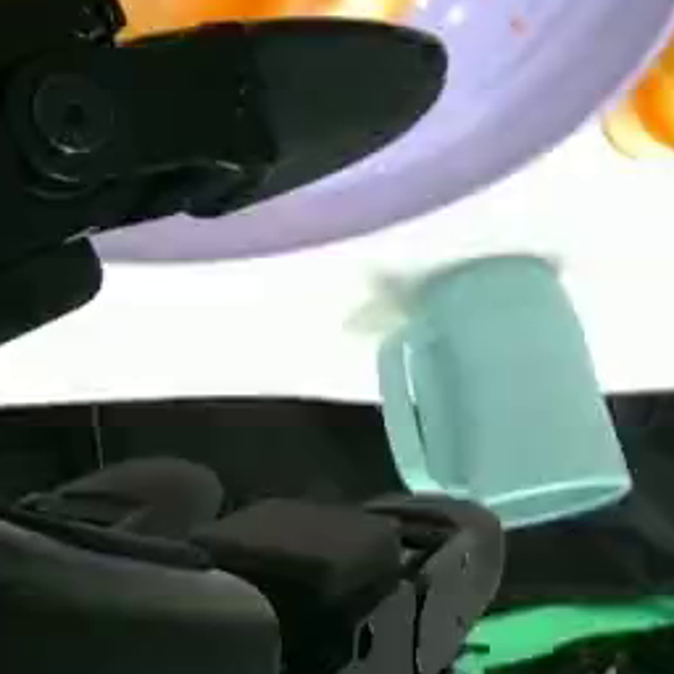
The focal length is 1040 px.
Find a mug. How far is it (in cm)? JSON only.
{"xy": [496, 414], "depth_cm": 38.3}
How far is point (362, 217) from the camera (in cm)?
30.4
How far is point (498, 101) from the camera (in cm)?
27.4
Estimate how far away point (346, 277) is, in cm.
40.2
